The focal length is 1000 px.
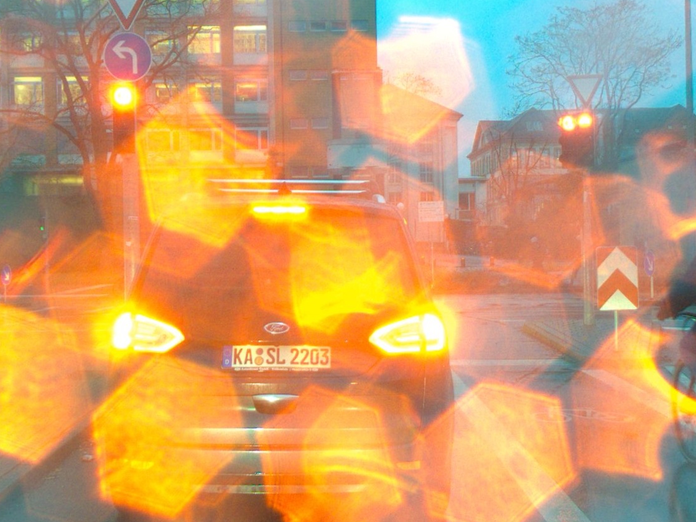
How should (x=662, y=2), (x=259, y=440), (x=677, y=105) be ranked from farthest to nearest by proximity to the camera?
1. (x=662, y=2)
2. (x=677, y=105)
3. (x=259, y=440)

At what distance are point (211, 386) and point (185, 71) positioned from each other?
8.66 meters

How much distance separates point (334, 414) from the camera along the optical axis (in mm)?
4669

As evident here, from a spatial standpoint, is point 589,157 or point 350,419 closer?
point 350,419

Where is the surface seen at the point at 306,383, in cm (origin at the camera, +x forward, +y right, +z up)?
(471, -19, -54)

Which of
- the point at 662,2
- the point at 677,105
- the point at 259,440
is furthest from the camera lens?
the point at 662,2

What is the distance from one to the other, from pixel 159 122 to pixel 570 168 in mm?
5194

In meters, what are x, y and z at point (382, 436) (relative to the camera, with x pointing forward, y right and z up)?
(4.67, 0.16, -0.77)

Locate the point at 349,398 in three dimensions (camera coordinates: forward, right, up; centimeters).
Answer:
(470, 1, -61)

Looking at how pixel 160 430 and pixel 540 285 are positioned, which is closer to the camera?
pixel 160 430

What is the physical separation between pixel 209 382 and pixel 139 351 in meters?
0.37

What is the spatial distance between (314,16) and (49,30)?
3.28 meters

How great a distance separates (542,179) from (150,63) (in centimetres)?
510

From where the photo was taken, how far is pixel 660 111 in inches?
597

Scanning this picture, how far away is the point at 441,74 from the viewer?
51.7 feet

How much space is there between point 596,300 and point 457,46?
16.4 ft

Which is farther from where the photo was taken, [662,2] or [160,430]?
[662,2]

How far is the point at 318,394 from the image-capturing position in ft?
15.4

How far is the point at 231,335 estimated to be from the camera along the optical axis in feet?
15.5

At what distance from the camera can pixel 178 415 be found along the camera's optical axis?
4.66 m

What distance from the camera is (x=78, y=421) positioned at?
7.72m

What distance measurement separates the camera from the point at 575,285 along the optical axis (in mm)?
12583

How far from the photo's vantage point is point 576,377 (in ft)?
40.9
